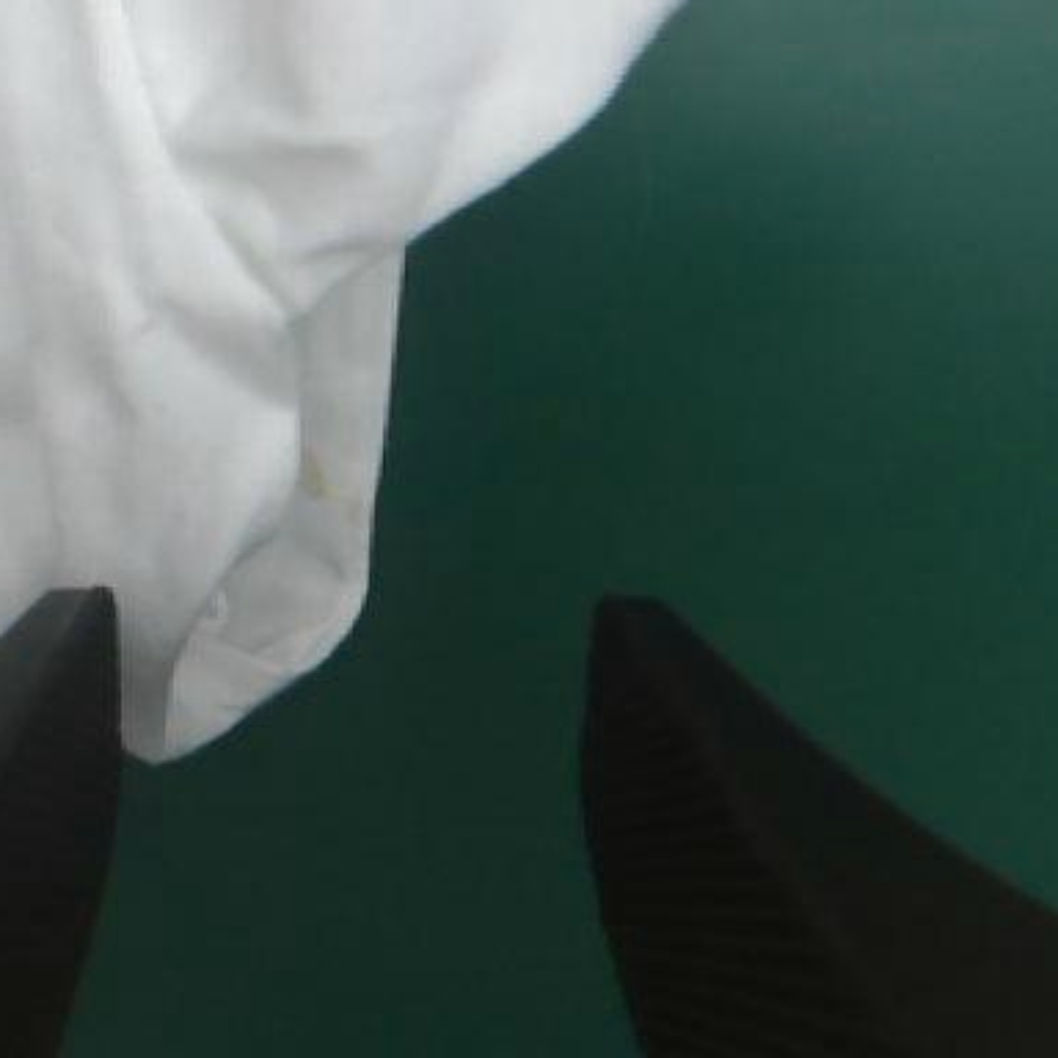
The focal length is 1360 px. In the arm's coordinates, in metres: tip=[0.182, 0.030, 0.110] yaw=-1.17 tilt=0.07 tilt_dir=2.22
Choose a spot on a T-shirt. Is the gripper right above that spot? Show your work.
T-shirt: at (260, 629)
Going straight down, the gripper lands at: (367, 511)
Error right in the image ≈ -0.011 m
Error up in the image ≈ -0.013 m
Image right, in the arm's axes = (cos(yaw), sin(yaw)) = (cos(-1.17), sin(-1.17)) = (0.390, -0.921)
Image up, in the arm's axes = (-sin(yaw), cos(yaw)) = (0.921, 0.390)
Move = error right × image right + error up × image up = -0.011 × (0.390, -0.921) + (-0.013) × (0.921, 0.390) = (-0.016, 0.005) m
Goal = tip + move = (0.182, 0.030) + (-0.016, 0.005) = (0.166, 0.035) m
Length of the move = √((-0.016)² + 0.005²) = 0.017 m
Lined up (within 0.02 m)? 0.017 < 0.02, so yes
